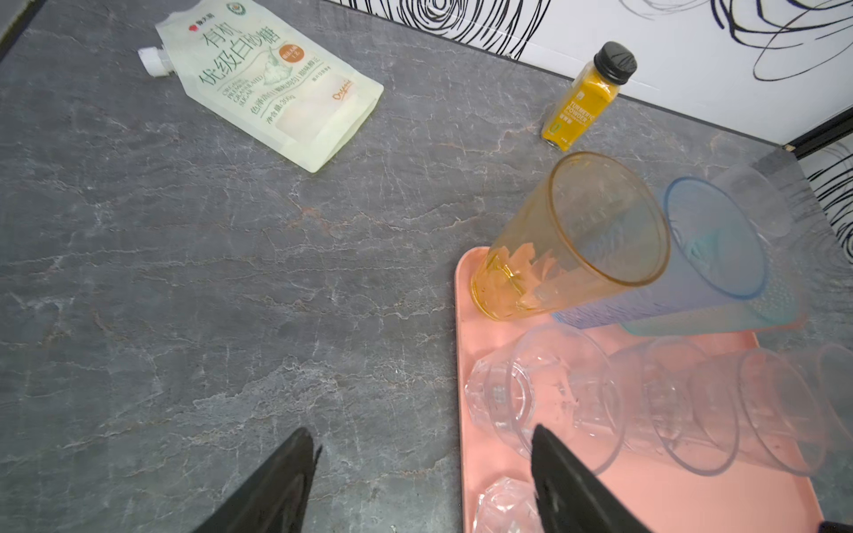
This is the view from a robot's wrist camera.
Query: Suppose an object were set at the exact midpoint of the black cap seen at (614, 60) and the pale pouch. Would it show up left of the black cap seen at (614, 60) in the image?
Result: yes
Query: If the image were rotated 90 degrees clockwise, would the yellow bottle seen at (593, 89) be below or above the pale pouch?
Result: below
